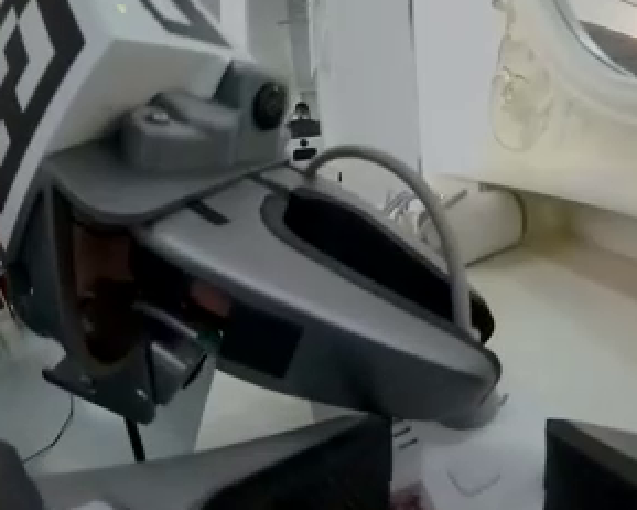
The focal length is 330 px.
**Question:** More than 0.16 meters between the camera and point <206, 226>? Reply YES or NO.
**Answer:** NO.

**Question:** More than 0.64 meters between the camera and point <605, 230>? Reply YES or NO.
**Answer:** NO.

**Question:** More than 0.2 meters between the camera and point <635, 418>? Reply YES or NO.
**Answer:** NO.

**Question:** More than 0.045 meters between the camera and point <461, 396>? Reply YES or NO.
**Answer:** YES.

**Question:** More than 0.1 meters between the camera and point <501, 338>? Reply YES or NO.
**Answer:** YES.

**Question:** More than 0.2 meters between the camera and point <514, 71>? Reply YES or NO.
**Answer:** YES.

